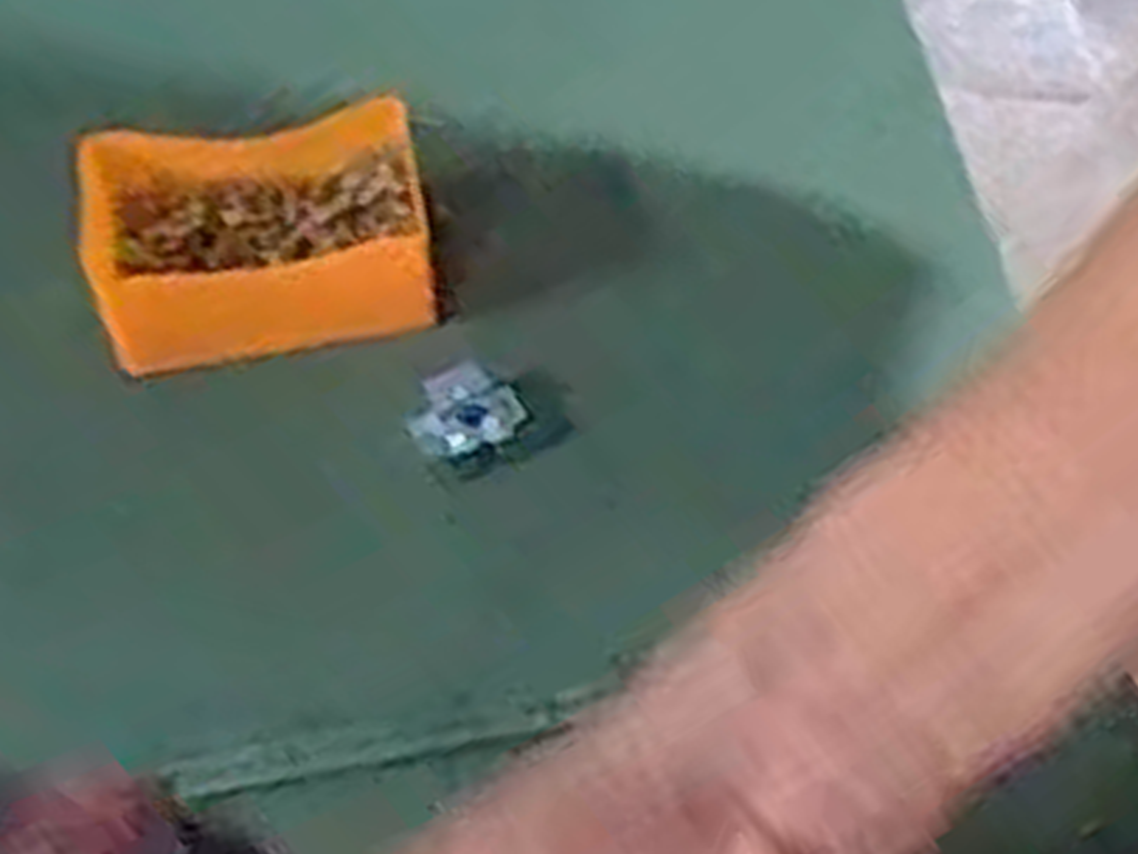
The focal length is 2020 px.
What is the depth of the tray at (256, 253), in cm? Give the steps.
Edges: (79, 263), (427, 206)
True size ~ 10.2 cm
Apparent size = sqrt((427 - 79)**2 + (263 - 206)**2) = 353 px
Distance from the camera = focal length * true size / apparent size = 2020 * 10.2 / 353 = 58.4 cm
